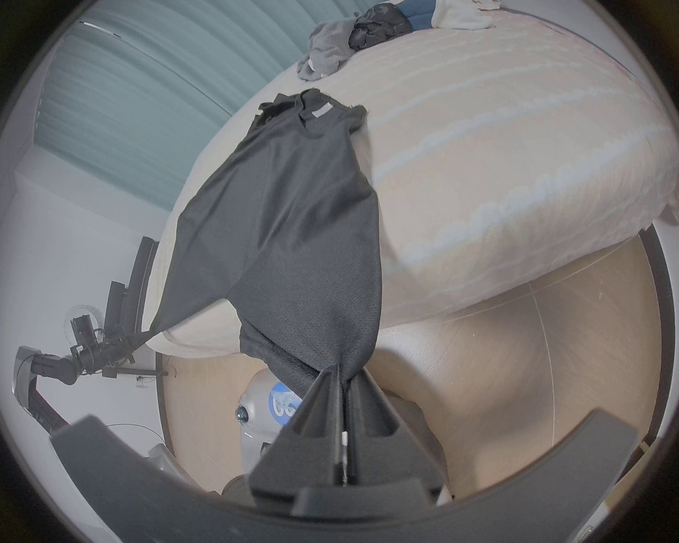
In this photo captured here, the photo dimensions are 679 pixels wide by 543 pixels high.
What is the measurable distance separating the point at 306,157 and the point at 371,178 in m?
0.109

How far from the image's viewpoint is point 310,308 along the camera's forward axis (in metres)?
0.119

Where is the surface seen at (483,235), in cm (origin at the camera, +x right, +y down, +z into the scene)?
(10.0, -2.5, 10.5)

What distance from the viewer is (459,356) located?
403mm

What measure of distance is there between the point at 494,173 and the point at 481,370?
506 mm

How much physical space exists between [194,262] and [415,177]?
0.380 metres

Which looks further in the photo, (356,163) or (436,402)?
(436,402)

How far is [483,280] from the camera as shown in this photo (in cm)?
15.4

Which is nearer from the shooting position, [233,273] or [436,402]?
[233,273]

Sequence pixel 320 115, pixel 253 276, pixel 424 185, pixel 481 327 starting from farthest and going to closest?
pixel 481 327, pixel 320 115, pixel 253 276, pixel 424 185

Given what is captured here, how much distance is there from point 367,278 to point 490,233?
9.4cm

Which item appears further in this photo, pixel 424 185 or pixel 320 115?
pixel 320 115

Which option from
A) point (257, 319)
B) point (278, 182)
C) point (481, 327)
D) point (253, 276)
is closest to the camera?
point (257, 319)

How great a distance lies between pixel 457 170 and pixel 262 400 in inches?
20.06

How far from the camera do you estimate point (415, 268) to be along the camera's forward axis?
0.131 metres

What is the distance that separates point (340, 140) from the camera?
0.158 metres

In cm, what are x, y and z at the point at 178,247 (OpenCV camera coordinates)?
(-43.7, -6.7, 39.6)

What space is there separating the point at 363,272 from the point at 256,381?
17.85 inches

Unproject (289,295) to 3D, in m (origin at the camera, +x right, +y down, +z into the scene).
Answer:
(-0.037, 0.018, 0.133)

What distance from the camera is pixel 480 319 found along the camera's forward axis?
39.7cm

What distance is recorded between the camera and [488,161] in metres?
0.095

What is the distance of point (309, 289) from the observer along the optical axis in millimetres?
125

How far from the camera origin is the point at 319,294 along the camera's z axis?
0.119 meters
